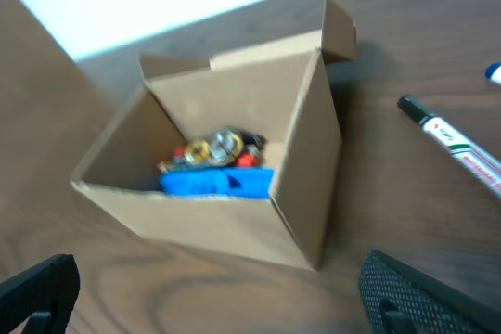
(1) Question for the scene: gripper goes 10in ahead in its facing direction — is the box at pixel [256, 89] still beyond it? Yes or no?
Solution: No.
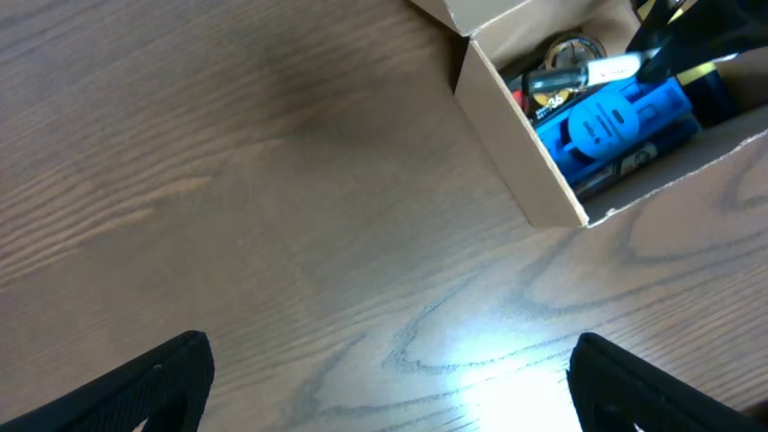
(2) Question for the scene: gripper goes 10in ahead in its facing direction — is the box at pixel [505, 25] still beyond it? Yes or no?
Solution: No.
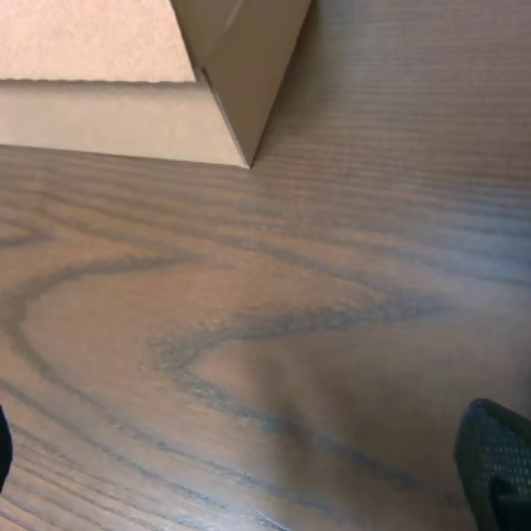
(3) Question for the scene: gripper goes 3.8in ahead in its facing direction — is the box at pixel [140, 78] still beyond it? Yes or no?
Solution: Yes.
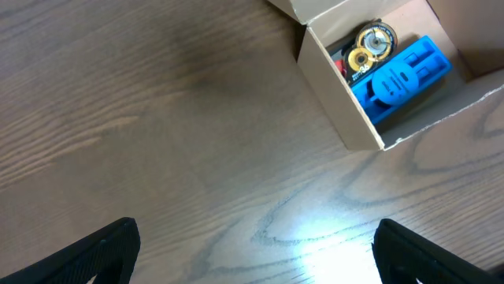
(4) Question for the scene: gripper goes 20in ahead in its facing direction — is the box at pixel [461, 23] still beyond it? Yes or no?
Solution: No.
